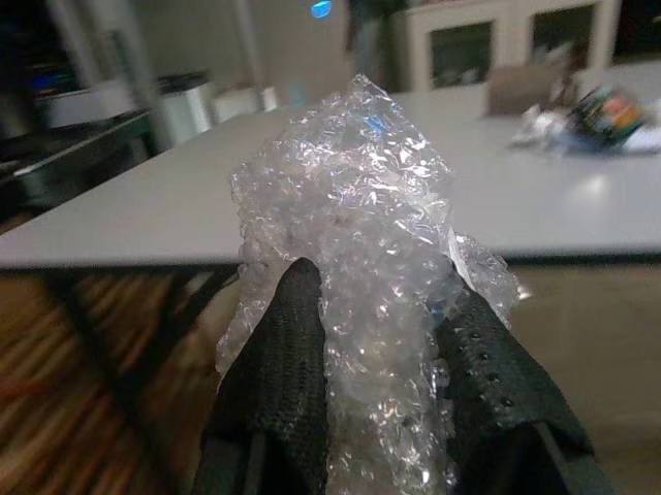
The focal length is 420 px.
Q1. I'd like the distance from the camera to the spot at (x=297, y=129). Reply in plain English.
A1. The estimated depth of the spot at (x=297, y=129) from the camera is 4.5 inches.

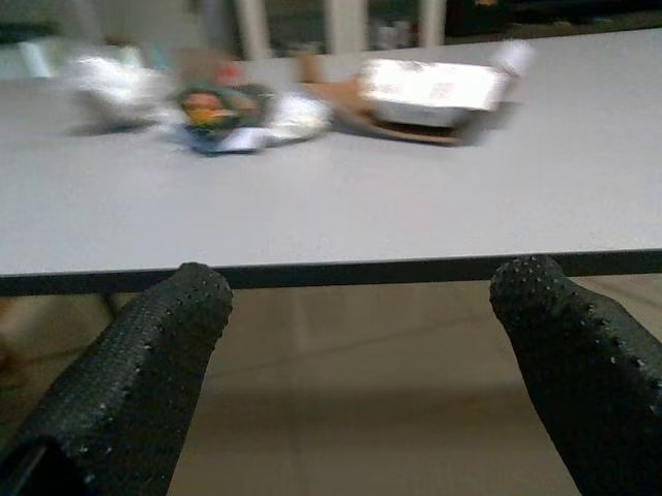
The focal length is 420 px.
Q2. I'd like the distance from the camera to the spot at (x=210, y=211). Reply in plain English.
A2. The estimated depth of the spot at (x=210, y=211) from the camera is 10.9 inches.

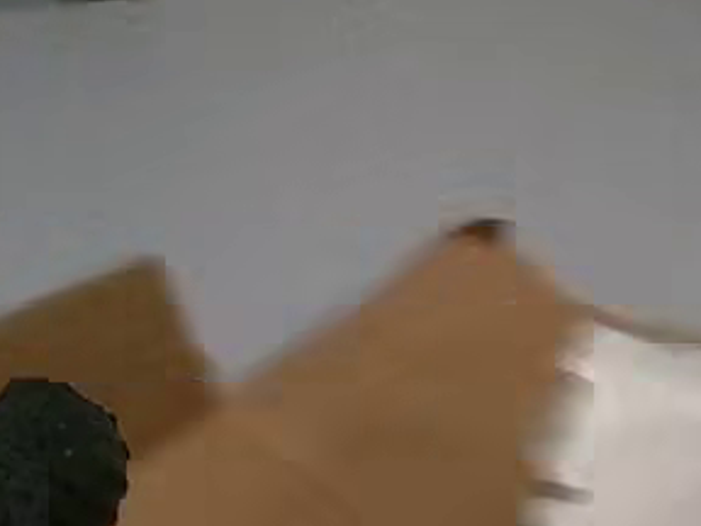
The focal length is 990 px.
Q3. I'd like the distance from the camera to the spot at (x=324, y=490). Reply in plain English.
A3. The estimated depth of the spot at (x=324, y=490) from the camera is 6.3 inches.

